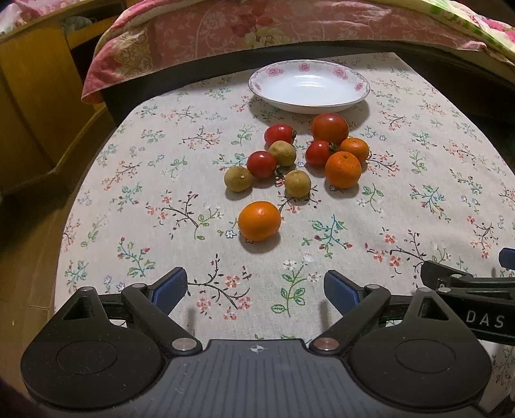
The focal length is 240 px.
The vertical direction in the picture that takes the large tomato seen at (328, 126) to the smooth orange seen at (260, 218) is down.
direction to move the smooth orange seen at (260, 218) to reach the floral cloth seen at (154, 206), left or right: left
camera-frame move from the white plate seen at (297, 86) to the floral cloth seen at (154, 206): 17.4 centimeters left, 20.4 centimeters down and 11.2 centimeters back
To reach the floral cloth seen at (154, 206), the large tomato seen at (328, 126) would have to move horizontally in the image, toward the left.
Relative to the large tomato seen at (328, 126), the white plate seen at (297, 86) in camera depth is farther.
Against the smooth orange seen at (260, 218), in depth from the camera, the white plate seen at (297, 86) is farther.
